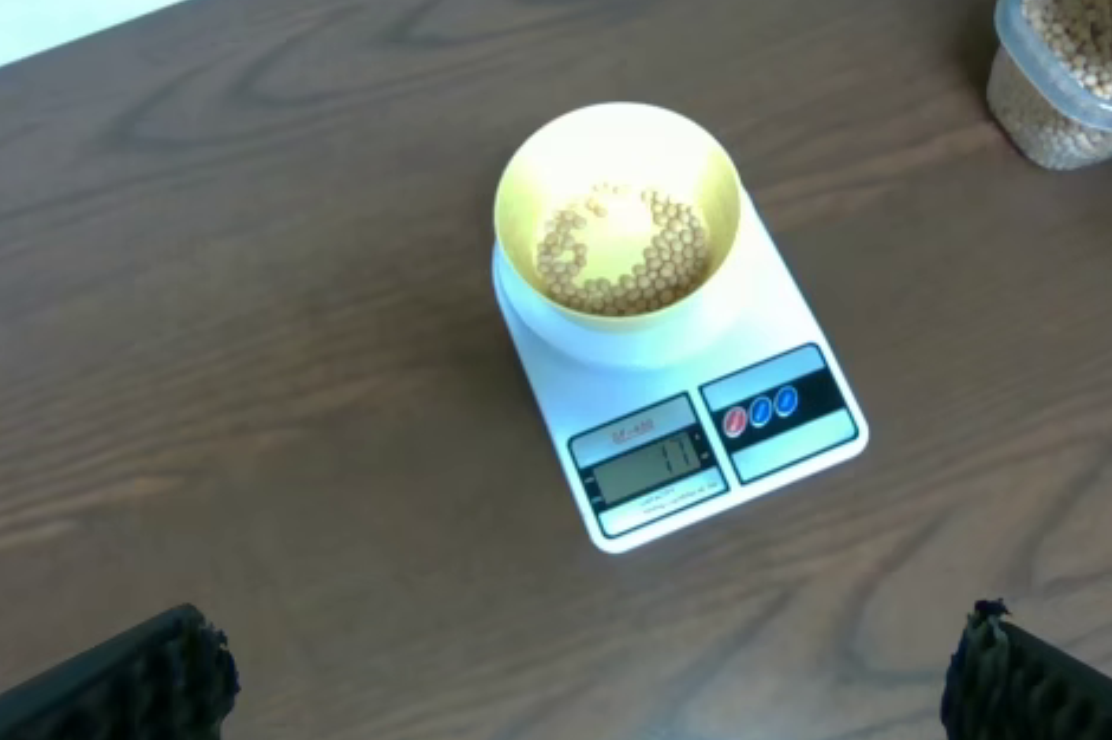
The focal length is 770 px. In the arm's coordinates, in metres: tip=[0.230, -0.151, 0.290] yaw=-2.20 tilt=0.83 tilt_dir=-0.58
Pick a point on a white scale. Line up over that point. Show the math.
White scale: pixel (701, 412)
Where the gripper would land: (623, 686)
Error right in the picture ≈ 0.041 m
Error up in the picture ≈ 0.132 m
Picture right, in the arm's axes = (cos(yaw), sin(yaw)) = (cos(-2.20), sin(-2.20)) = (-0.589, -0.808)
Picture up, in the arm's axes = (-sin(yaw), cos(yaw)) = (0.808, -0.589)
Move = error right × picture right + error up × picture up = 0.041 × (-0.589, -0.808) + 0.132 × (0.808, -0.589) = (0.083, -0.111) m
New position = tip + move = (0.230, -0.151) + (0.083, -0.111) = (0.313, -0.262) m
Length of the move = √(0.083² + (-0.111)²) = 0.139 m
Lined up before moving (within 0.02 m)? 0.139 ≥ 0.02, so no
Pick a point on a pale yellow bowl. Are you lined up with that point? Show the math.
Pale yellow bowl: pixel (632, 145)
Where the gripper would land: (623, 686)
Error right in the picture ≈ 0.006 m
Error up in the picture ≈ 0.263 m
Picture right, in the arm's axes = (cos(yaw), sin(yaw)) = (cos(-2.20), sin(-2.20)) = (-0.589, -0.808)
Picture up, in the arm's axes = (-sin(yaw), cos(yaw)) = (0.808, -0.589)
Move = error right × picture right + error up × picture up = 0.006 × (-0.589, -0.808) + 0.263 × (0.808, -0.589) = (0.209, -0.160) m
New position = tip + move = (0.230, -0.151) + (0.209, -0.160) = (0.439, -0.311) m
Length of the move = √(0.209² + (-0.160)²) = 0.263 m
Lined up (within 0.02 m)? 0.263 ≥ 0.02, so no
